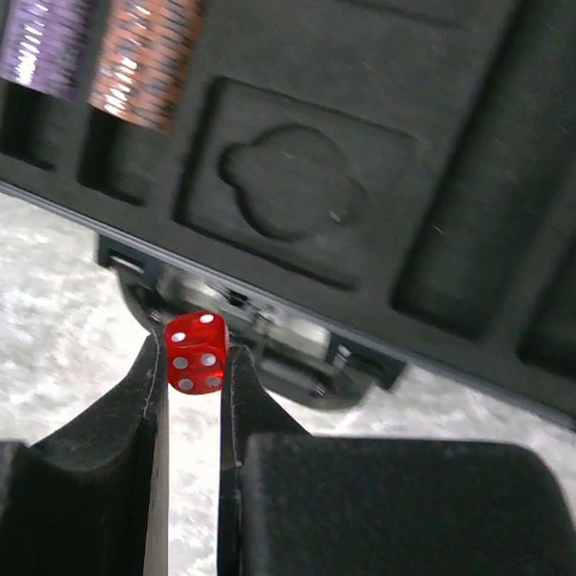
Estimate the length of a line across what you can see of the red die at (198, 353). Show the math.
True size ≈ 1.5 cm
Endpoints: (168, 353), (227, 353)
Size in the image = 227 − 168 = 59 px
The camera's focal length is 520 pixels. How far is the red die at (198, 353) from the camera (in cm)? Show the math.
Depth = focal length × true size / size in the image = 520 × 1.5 / 59 = 13.2 cm
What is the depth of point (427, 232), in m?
0.218
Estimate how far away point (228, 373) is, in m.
0.114
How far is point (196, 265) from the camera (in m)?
0.239
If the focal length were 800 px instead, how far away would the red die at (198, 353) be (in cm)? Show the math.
Depth = focal length × true size / size in the image = 800 × 1.5 / 59 = 20.3 cm
